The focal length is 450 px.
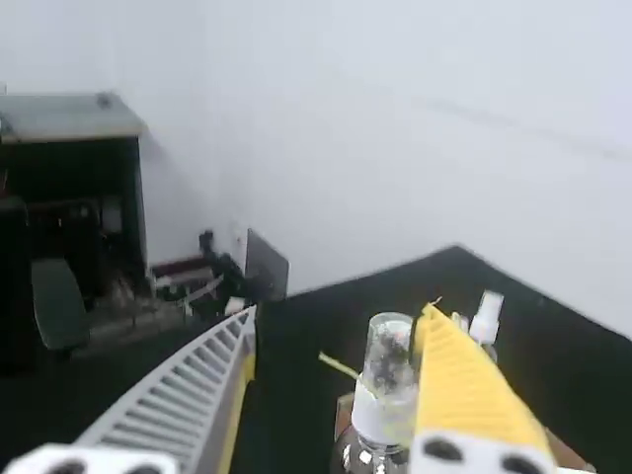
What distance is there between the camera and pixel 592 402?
0.54m

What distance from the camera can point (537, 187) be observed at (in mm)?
739

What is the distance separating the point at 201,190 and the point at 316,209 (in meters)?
0.92

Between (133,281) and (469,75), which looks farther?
(133,281)

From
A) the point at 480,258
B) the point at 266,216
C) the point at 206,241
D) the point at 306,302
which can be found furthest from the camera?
the point at 206,241

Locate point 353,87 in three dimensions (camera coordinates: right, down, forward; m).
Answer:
(0.119, -0.355, 1.095)

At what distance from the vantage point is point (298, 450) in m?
0.43

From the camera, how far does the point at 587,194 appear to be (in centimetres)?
67.3

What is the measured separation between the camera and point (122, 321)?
1930mm

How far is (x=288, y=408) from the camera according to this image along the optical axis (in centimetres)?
48.2

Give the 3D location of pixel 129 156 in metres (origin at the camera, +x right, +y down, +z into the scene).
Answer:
(-0.734, -0.323, 1.896)

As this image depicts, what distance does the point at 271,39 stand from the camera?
1.38m

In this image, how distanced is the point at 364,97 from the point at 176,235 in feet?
4.53

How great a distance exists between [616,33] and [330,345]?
571 mm

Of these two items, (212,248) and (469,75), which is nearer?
(469,75)

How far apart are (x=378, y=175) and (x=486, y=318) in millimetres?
669

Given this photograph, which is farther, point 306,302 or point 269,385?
point 306,302

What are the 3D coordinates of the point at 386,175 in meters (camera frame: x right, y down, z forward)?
(0.193, -0.135, 1.048)

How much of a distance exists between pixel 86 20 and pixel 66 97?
307mm

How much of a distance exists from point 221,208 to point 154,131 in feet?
1.41

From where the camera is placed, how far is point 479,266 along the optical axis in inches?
32.34

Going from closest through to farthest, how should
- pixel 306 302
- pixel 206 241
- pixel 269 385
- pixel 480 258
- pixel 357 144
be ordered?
pixel 269 385 → pixel 306 302 → pixel 480 258 → pixel 357 144 → pixel 206 241

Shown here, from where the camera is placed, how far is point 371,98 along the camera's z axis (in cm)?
104.2
